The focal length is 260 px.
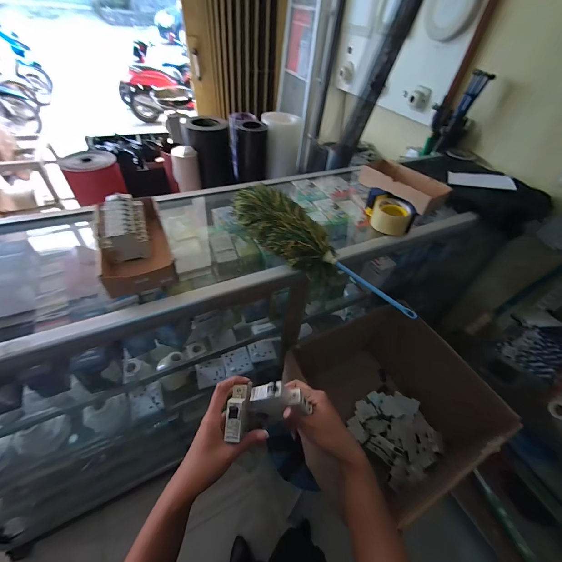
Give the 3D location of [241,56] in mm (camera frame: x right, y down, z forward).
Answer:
(-331, -1868, 2202)

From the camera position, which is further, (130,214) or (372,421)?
(372,421)

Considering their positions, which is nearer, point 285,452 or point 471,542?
point 285,452

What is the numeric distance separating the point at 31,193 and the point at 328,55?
215.8 centimetres

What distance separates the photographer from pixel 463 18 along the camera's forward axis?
1.03 metres

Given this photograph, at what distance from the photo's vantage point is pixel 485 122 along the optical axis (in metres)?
1.13

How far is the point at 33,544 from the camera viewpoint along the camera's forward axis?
102.2 centimetres

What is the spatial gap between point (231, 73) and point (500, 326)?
262.3 centimetres

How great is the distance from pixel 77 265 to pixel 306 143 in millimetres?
1836

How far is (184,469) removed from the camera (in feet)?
1.00

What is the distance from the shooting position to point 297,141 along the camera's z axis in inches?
67.42

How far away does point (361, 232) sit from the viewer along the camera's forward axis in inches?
29.62

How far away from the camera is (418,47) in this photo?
1.20 meters

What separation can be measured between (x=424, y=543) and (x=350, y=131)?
5.939 ft

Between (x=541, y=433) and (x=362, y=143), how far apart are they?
164.5 centimetres

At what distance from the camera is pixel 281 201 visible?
1.910 ft

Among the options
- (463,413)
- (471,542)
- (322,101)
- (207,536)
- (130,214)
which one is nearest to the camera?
(130,214)

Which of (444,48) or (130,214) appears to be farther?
(444,48)

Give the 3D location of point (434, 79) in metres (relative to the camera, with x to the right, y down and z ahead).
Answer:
(0.694, -0.909, 1.192)

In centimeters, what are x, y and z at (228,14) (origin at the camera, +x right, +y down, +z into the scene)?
(-39.7, -203.0, 201.7)

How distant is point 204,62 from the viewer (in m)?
2.09

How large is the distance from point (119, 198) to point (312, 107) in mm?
1729

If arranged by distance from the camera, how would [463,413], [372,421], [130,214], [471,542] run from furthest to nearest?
[471,542] > [372,421] > [463,413] > [130,214]
